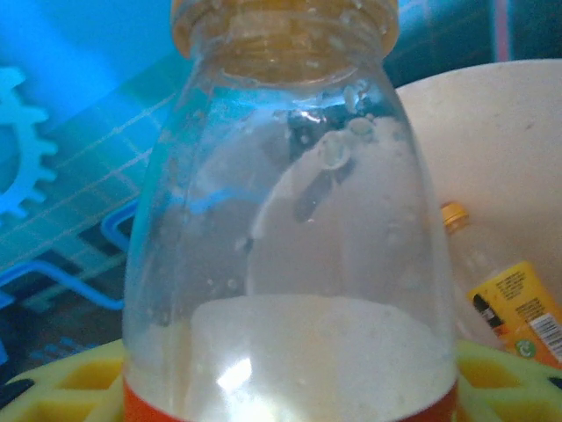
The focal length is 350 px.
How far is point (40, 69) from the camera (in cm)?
29.2
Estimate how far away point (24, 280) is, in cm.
46.6
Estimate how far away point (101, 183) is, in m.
0.376
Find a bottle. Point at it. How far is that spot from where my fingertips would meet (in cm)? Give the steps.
Where the fingertips would meet: at (287, 342), depth ≈ 9.3 cm
Bottle: at (502, 286), depth ≈ 30.7 cm
Ahead = object depth − fingertip depth = 30.7 − 9.3 = 21.4 cm
Right of the fingertips ≈ 19.8 cm
Down from the fingertips ≈ 3.0 cm
Distance = √(ahead² + right² + down²) = √(21.4² + 19.8² + 3.0²) = 29.3 cm
